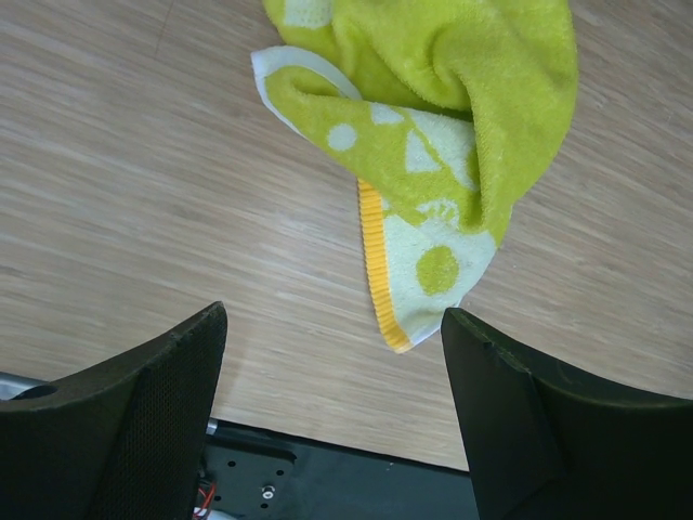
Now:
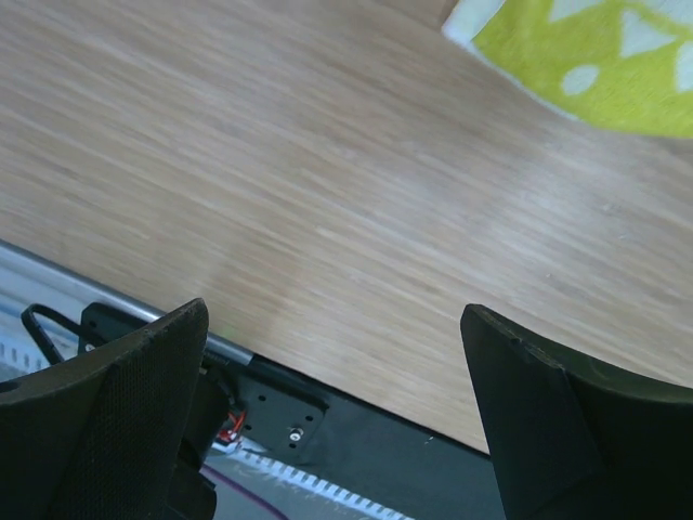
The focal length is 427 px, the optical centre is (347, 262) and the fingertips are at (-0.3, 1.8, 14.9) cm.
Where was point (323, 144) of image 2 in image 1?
[279, 221]
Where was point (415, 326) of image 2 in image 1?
[368, 364]
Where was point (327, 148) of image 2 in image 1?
[283, 224]
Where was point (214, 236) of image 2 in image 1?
[174, 313]
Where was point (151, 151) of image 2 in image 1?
[110, 241]
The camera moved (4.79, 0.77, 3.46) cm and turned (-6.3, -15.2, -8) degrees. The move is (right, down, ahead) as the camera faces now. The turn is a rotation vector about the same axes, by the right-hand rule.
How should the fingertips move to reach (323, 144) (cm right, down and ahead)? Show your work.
In image 1: (279, 221)
Lens distortion: small
Without the rotation = (279, 221) rotated by (6.3, 15.2, 8) degrees = (402, 172)
Parallax in x = 402 - 323 = 79 px
Pixels from centre = 402 - 347 = 55 px
Depth = (focal length · move right - pixels from centre · move ahead) / parallax = (427 · 4.79 - 55 · 3.46) / 79 = (2045.33 - 190.3) / 79 = 1855.03 / 79 = 23.5 cm
Right of the camera = (x - centre x) · depth / focal length = (323 - 347) · 23.5 / 427 = -1.3 cm
Down from the camera = (y - centre y) · depth / focal length = (144 - 262) · 23.5 / 427 = -6.5 cm
From the fingertips = (right, down, depth) - fingertips = (-1.3, -6.5, 23.5) - (-0.3, 1.8, 14.9) = (-1.0, -8.3, 8.6) cm
If I closed now, would that point be between the fingertips? no
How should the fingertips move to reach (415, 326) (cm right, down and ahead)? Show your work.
In image 1: (368, 364)
Lens distortion: small
Without the rotation = (368, 364) rotated by (6.3, 15.2, 8) degrees = (472, 329)
Parallax in x = 472 - 415 = 57 px
Pixels from centre = 472 - 347 = 125 px
Depth = (focal length · move right - pixels from centre · move ahead) / parallax = (427 · 4.79 - 125 · 3.46) / 57 = (2045.33 - 432.5) / 57 = 1612.83 / 57 = 28.3 cm
Right of the camera = (x - centre x) · depth / focal length = (415 - 347) · 28.3 / 427 = 4.5 cm
Down from the camera = (y - centre y) · depth / focal length = (326 - 262) · 28.3 / 427 = 4.2 cm
From the fingertips = (right, down, depth) - fingertips = (4.5, 4.2, 28.3) - (-0.3, 1.8, 14.9) = (4.8, 2.4, 13.4) cm
If I closed now, would that point be between the fingertips? no
